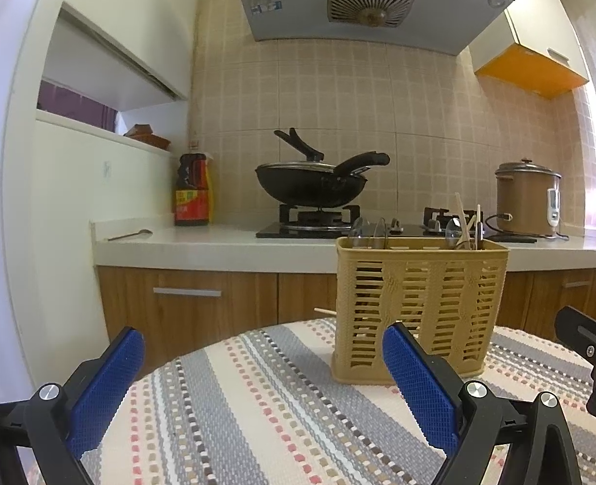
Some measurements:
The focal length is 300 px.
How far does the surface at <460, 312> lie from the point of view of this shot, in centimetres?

26.0 cm

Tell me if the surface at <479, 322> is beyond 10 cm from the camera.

yes

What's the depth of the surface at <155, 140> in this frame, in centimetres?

90.5 cm

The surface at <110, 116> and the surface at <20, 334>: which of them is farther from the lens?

the surface at <110, 116>

